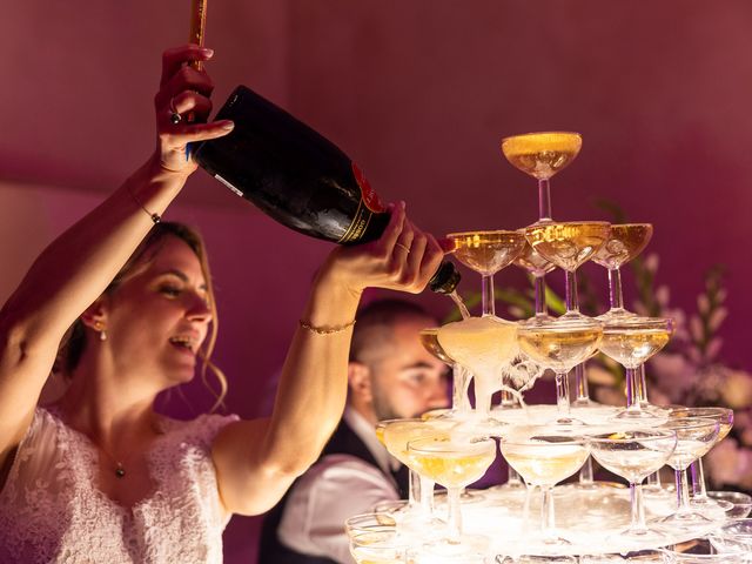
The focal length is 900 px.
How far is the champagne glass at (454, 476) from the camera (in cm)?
103.1
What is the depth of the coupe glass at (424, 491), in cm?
116.3
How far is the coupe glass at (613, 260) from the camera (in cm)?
124.7
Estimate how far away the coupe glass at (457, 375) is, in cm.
122.9
